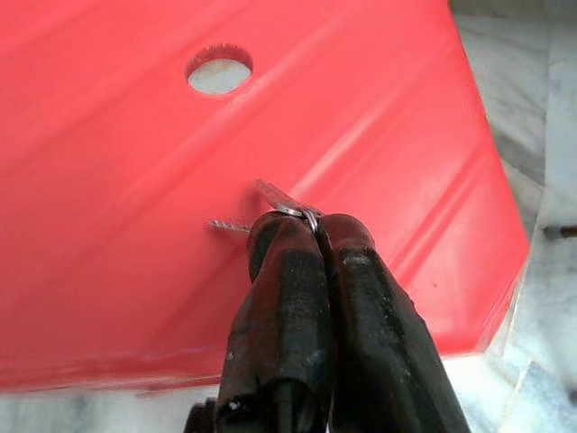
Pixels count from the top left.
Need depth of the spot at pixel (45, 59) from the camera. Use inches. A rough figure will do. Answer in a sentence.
The spot at pixel (45, 59) sits about 6 in away.
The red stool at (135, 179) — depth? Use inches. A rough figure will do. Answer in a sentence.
It's 5 in away.
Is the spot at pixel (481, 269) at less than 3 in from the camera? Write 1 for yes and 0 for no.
0
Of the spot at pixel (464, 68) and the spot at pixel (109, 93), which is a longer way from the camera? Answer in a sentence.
The spot at pixel (464, 68) is more distant.
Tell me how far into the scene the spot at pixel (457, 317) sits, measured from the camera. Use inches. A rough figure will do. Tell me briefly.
Roughly 5 in.
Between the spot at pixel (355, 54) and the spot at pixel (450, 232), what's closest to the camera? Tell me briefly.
The spot at pixel (450, 232).
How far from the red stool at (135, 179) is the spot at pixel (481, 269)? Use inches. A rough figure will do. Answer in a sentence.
They're about 5 in apart.
